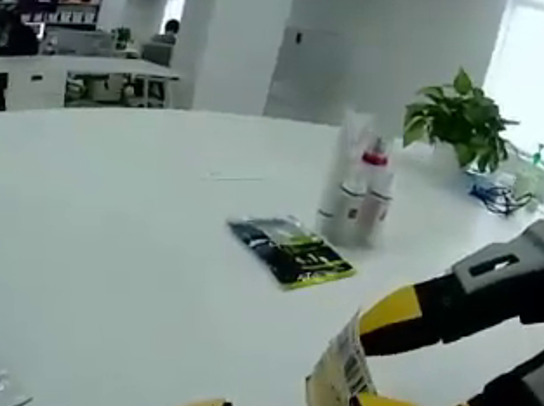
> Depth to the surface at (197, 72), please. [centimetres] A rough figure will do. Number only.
260
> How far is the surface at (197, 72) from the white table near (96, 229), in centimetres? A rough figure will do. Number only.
245
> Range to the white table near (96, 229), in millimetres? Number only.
399
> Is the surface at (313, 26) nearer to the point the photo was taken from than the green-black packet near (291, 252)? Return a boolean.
False
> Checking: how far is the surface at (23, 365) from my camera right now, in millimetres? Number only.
205
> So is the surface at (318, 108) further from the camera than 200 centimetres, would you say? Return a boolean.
True
